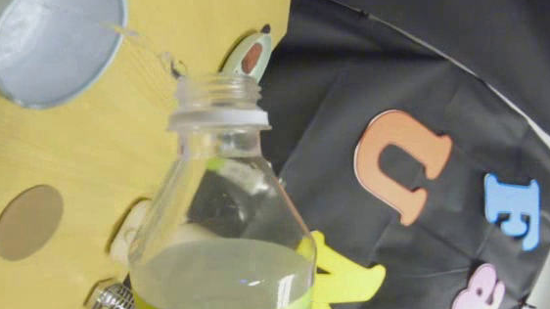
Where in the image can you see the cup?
(28, 34)

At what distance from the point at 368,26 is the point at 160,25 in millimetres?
713

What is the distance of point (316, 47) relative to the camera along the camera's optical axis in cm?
86.3

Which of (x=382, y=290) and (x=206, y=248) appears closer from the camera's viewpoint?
(x=206, y=248)

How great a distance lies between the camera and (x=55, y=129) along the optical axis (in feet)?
0.975

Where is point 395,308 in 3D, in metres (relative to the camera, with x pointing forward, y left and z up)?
(0.782, -0.381, -0.499)

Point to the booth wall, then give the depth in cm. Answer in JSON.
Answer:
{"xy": [459, 44], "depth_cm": 80.0}

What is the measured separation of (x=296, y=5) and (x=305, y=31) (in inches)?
4.68

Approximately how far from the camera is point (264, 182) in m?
0.106

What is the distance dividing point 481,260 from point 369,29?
2.968ft

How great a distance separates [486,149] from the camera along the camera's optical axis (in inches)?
34.51

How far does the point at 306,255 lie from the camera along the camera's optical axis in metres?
0.103

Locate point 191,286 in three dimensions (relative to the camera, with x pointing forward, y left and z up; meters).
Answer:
(0.085, 0.025, -0.046)

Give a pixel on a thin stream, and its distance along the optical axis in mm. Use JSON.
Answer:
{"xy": [146, 44], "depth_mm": 379}

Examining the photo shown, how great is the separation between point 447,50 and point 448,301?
0.905 metres

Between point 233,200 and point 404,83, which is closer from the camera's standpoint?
point 233,200

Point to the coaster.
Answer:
[28,221]

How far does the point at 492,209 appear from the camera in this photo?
0.850 metres

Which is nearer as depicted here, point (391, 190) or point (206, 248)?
point (206, 248)

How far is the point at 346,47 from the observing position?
34.16 inches

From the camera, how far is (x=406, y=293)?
79.1 cm

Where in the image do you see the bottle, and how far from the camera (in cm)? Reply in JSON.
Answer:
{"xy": [224, 279], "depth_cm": 8.6}
